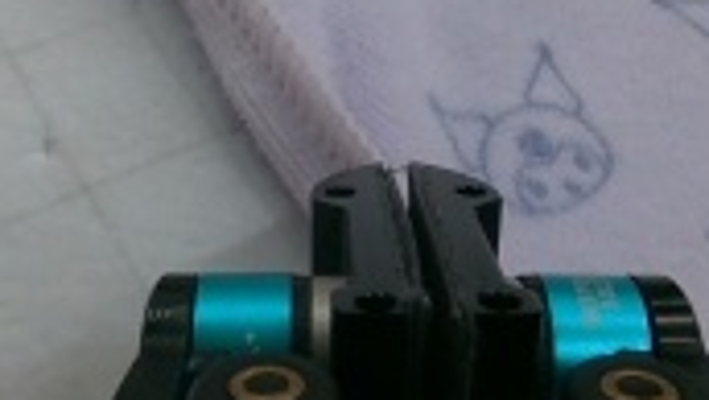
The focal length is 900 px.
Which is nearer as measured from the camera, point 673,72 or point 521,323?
point 521,323

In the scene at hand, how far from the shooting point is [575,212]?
0.392ft

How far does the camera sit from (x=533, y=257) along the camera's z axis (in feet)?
0.37

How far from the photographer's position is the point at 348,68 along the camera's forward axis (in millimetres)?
120

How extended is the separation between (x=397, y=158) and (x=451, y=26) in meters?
0.03

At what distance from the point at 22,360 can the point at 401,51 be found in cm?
6.6

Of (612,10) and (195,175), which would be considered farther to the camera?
(612,10)

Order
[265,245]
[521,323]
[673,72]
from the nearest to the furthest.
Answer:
1. [521,323]
2. [265,245]
3. [673,72]

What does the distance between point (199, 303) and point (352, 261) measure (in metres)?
0.01

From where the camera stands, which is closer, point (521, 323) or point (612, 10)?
point (521, 323)

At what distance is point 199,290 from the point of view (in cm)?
8.0

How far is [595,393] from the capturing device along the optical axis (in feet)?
0.23

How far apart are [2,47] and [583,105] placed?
8.3 cm

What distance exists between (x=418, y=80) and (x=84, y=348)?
5.7 centimetres

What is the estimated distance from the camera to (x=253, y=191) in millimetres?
116

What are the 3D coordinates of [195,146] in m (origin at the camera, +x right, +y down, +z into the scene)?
(-0.021, -0.007, 0.120)

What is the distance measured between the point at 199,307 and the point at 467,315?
2.4 cm

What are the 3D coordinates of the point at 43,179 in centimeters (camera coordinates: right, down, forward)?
(-3.9, -0.3, 11.1)

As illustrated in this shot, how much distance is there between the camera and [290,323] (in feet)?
0.26

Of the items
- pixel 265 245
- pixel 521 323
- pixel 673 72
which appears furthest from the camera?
pixel 673 72

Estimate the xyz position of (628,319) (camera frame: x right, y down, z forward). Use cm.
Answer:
(2.4, 1.1, 8.1)

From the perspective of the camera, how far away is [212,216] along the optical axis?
11.5cm

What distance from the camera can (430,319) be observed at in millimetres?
80
